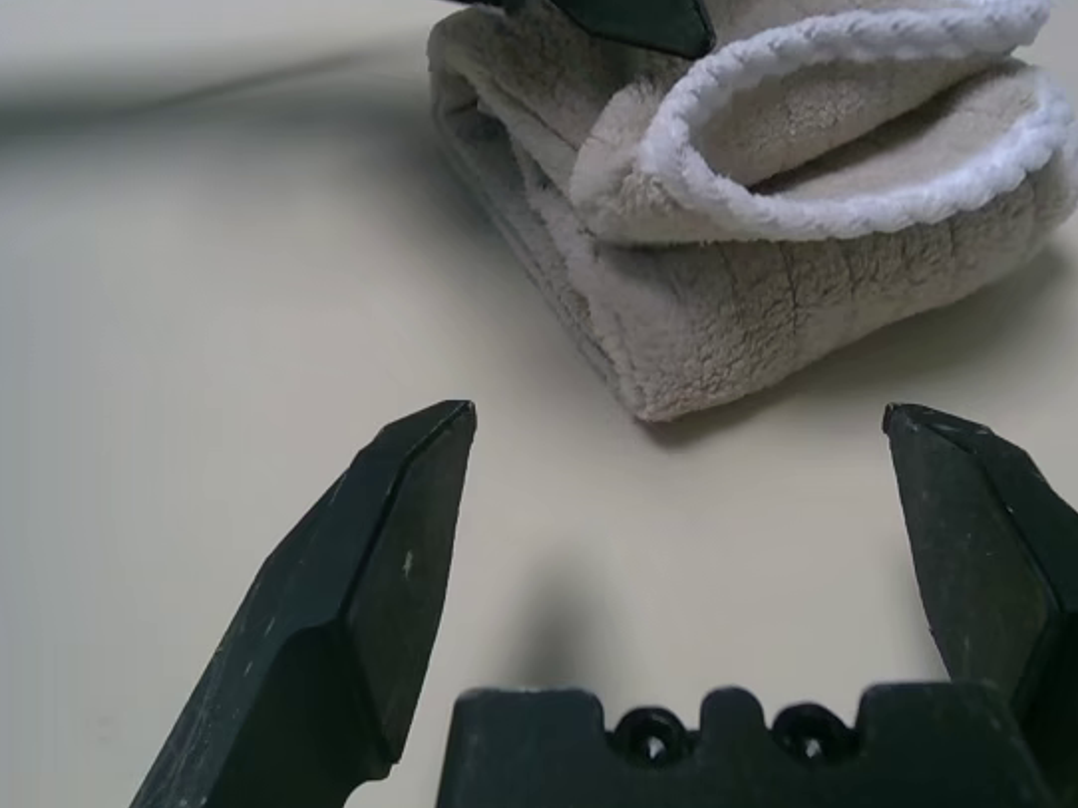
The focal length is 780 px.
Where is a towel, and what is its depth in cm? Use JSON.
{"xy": [804, 261], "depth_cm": 16.1}
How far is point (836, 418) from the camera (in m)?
0.17
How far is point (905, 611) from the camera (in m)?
0.14
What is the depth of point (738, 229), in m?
0.14
